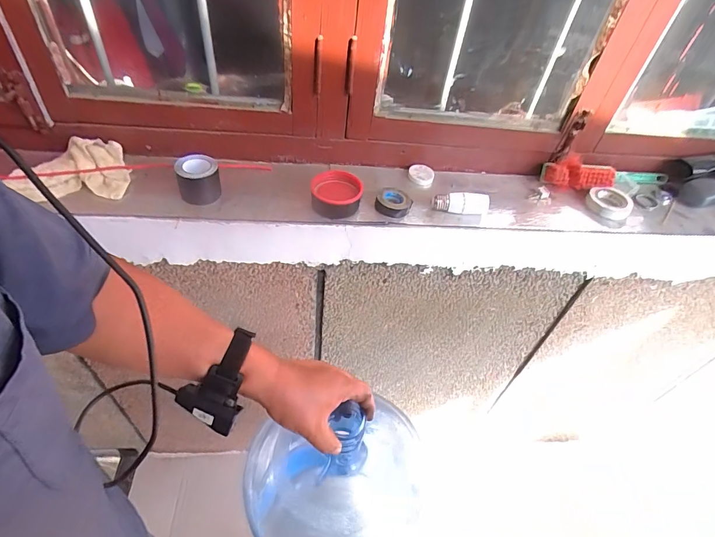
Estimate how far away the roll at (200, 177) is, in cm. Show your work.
Endpoints: (197, 154), (197, 205)
Actual size ~ 7.8 cm
Apparent size = 205 - 154 = 51 px
Focal length ~ 400 px
Depth = focal length * actual size / apparent size = 400 * 7.8 / 51 = 61.2 cm
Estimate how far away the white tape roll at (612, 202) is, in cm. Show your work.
Endpoints: (586, 204), (634, 204)
Actual size ~ 8.1 cm
Apparent size = 634 - 586 = 48 px
Depth = focal length * actual size / apparent size = 400 * 8.1 / 48 = 67.5 cm
